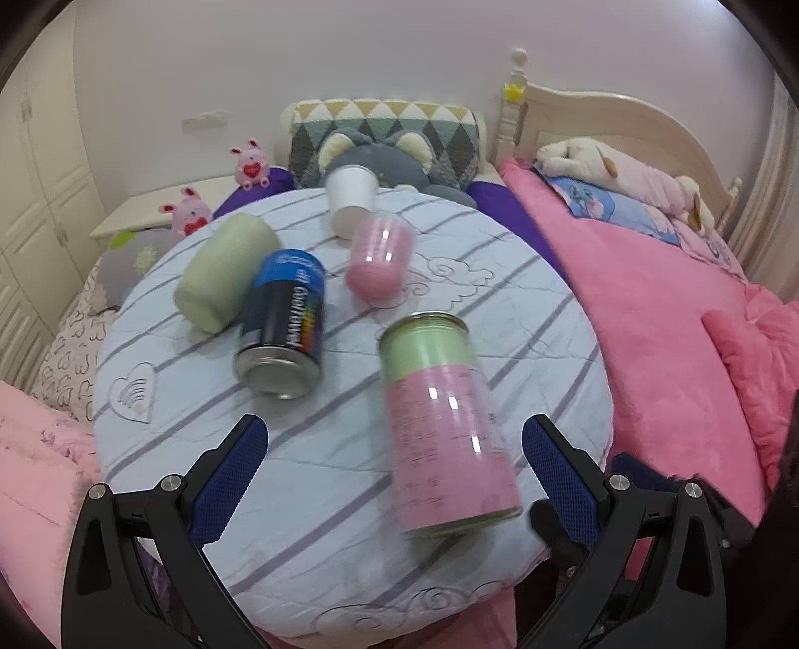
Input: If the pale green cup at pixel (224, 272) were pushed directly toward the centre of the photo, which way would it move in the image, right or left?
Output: right
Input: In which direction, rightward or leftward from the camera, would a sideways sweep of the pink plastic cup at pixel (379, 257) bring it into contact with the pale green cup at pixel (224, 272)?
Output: leftward
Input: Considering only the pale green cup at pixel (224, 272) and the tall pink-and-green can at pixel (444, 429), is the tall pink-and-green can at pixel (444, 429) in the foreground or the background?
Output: the foreground
